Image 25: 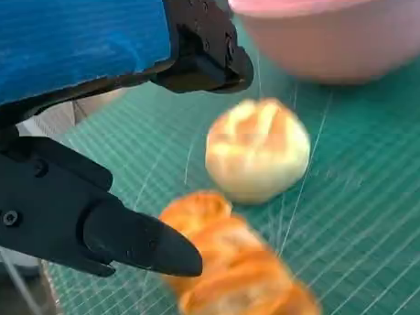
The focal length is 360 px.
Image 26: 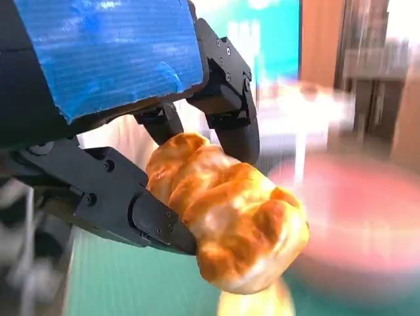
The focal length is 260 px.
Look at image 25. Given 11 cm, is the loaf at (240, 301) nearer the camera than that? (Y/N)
N
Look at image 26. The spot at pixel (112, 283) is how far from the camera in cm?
32.3
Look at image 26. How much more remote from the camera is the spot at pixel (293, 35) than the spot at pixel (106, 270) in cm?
69.1
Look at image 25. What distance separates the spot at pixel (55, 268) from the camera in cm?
27.6
